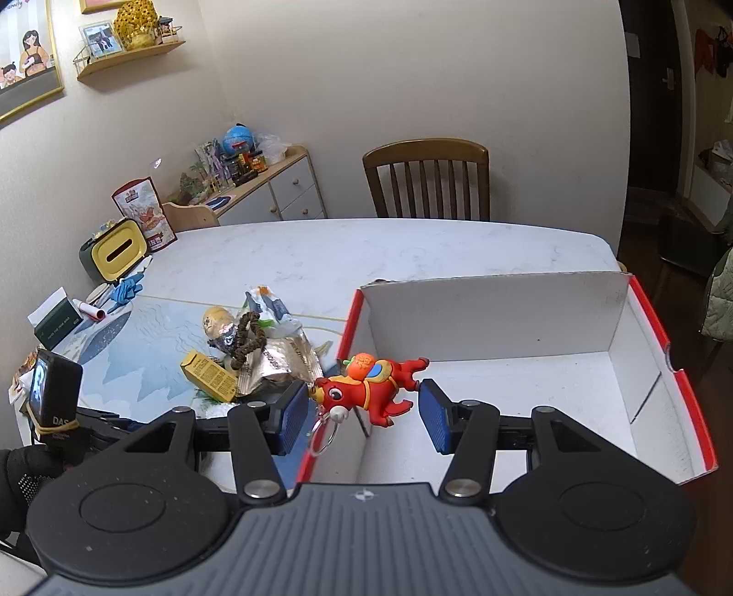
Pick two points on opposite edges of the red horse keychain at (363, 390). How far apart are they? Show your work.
Actual size ≈ 3.1 cm
Edge pixels: (351, 359), (377, 425)
Size in the image = √((377 − 351)² + (425 − 359)²) = 71 px
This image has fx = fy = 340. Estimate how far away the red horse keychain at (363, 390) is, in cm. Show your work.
Depth = focal length × actual size / size in the image = 340 × 3.1 / 71 = 14.8 cm
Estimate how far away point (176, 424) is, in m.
0.076
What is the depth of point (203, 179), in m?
1.135
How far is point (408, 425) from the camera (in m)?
0.322
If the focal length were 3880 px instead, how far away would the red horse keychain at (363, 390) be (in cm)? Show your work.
Depth = focal length × actual size / size in the image = 3880 × 3.1 / 71 = 169.4 cm
